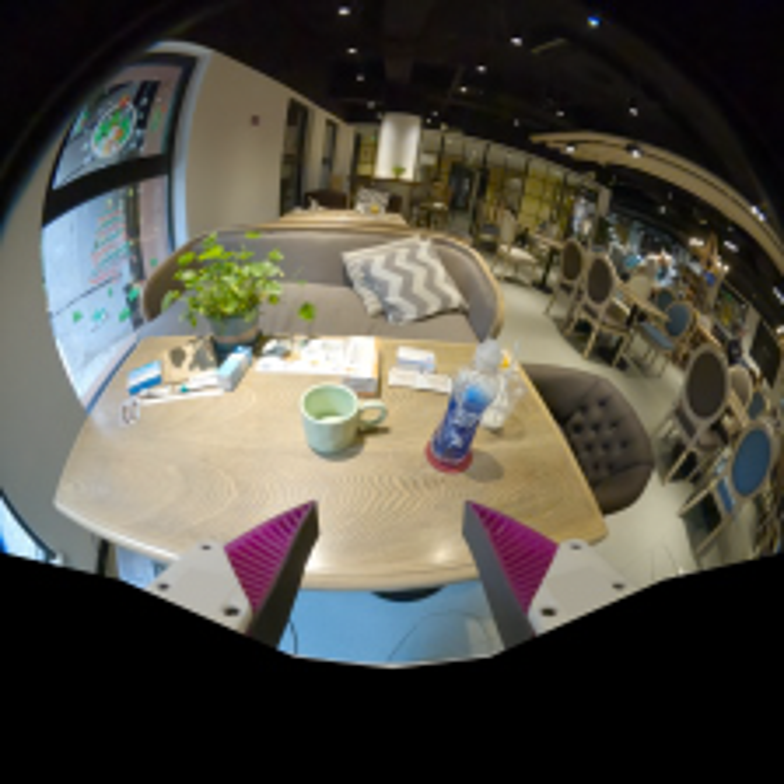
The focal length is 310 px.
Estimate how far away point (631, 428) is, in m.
0.758
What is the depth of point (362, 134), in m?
4.510
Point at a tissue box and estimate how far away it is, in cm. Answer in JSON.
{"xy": [152, 372], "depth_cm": 57.2}
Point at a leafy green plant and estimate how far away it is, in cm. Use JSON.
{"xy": [218, 285], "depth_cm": 58.5}
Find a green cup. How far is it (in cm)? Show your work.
Pixel: (330, 407)
Edge pixels: (344, 386), (344, 446)
Size in the image = 446 − 386 = 60 px
Real size ≈ 10.7 cm
Distance from the camera = focal length × real size ÷ size in the image = 310 × 10.7 ÷ 60 = 55.3 cm
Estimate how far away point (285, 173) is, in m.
3.148
